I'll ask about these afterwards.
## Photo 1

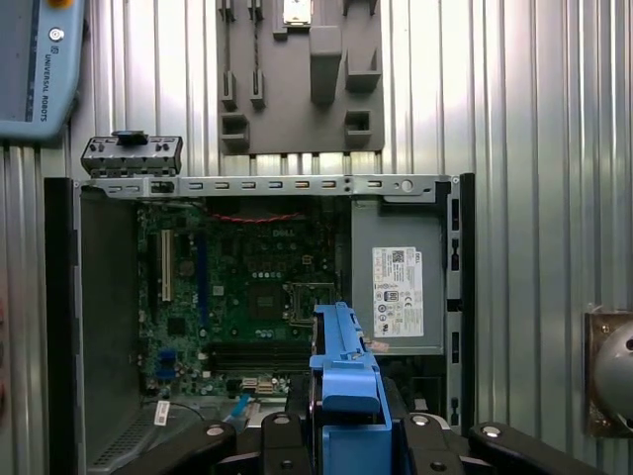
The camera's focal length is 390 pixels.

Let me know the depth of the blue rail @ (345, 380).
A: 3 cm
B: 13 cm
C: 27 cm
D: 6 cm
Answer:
B
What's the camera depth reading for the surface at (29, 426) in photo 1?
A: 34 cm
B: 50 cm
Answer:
B
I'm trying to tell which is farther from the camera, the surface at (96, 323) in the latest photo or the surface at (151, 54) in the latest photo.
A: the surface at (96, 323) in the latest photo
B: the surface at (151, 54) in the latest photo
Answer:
B
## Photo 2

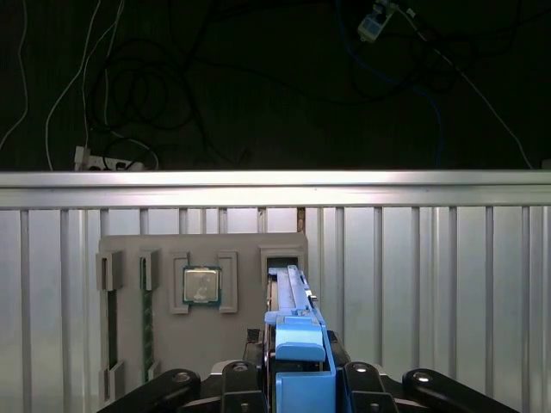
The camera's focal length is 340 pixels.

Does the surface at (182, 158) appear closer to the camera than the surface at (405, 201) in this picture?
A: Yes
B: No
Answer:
B
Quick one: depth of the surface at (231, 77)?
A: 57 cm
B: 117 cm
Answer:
B
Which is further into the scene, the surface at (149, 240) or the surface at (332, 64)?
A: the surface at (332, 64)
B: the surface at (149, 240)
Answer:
A
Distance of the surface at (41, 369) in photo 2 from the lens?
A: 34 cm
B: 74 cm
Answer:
A
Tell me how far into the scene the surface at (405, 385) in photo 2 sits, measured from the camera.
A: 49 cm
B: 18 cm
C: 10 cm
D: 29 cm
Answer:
C
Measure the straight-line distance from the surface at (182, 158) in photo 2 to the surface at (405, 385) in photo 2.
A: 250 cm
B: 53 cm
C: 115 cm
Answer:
C
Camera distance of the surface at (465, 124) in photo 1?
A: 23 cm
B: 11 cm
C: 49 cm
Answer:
C
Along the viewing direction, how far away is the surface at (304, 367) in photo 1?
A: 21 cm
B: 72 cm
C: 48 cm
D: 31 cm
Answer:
C
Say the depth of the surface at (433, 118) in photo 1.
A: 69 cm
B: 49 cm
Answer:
B
